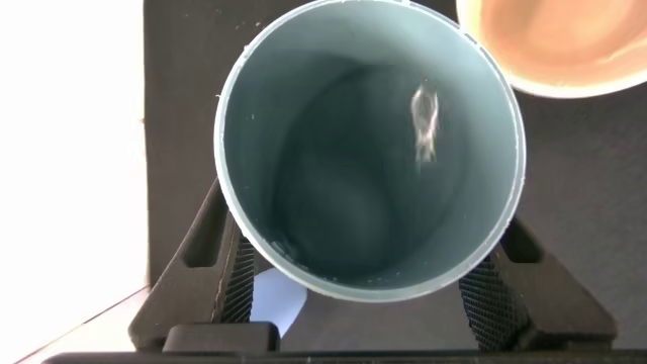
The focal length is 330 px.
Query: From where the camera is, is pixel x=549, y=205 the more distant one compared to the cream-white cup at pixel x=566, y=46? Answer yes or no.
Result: yes
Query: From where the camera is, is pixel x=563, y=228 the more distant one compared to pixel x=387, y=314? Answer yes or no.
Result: no
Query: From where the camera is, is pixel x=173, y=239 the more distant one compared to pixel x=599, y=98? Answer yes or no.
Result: yes
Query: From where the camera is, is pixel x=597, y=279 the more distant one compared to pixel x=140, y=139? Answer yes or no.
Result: no
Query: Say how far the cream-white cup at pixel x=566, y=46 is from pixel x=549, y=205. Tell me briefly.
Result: Roughly 3.8 in in a straight line.
